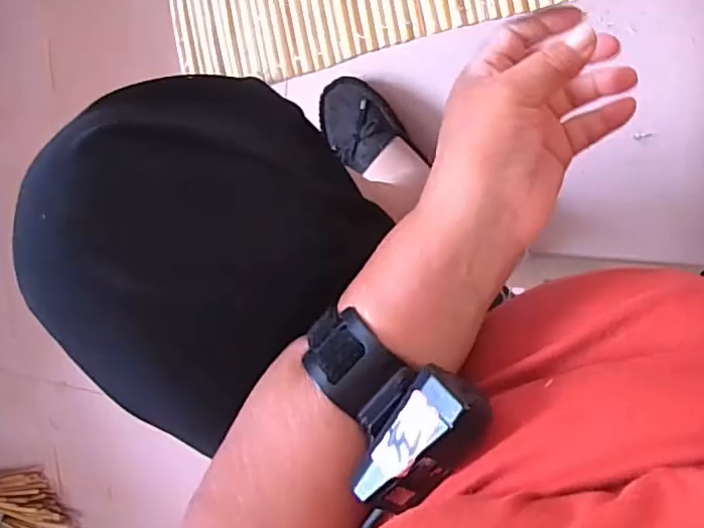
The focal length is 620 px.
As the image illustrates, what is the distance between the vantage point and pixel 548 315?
0.30 m

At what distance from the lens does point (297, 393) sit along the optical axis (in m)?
0.29

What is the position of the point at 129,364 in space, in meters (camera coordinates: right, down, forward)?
(-0.123, 0.049, 0.316)

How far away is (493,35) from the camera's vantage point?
1.047 ft

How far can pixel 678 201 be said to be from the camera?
0.58 meters

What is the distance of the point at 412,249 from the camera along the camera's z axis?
28.1 cm

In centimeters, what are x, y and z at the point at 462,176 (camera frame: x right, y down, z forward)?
(4.9, -4.0, 27.8)

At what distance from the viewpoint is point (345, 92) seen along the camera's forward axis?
0.64 metres

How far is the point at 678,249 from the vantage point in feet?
1.95

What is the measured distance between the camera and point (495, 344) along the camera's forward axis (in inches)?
11.90

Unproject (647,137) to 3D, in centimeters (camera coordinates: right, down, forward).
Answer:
(29.7, -13.6, 57.8)

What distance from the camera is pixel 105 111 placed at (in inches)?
11.36
